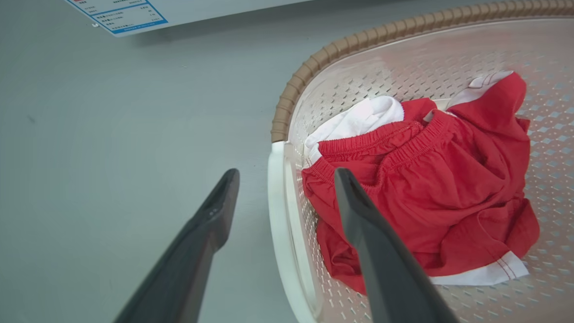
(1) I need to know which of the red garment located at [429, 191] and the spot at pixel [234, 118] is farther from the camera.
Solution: From the camera's viewpoint, the farther of the red garment located at [429, 191] and the spot at pixel [234, 118] is the spot at pixel [234, 118].
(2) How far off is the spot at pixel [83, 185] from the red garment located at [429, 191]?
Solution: Going straight from the red garment located at [429, 191] to the spot at pixel [83, 185] covers 40.8cm.
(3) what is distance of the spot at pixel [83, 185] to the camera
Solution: The range from the camera to the spot at pixel [83, 185] is 29.8cm.
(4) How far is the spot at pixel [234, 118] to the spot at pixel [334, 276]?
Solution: A straight line from the spot at pixel [234, 118] to the spot at pixel [334, 276] would be 22.2cm long.
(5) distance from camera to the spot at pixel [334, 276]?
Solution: In camera coordinates, the spot at pixel [334, 276] has a depth of 23.8cm.
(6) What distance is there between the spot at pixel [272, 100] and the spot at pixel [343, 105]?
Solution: The spot at pixel [343, 105] lies at a distance from the spot at pixel [272, 100] of about 10.5cm.
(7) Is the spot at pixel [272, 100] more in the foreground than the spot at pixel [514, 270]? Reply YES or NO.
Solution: NO.
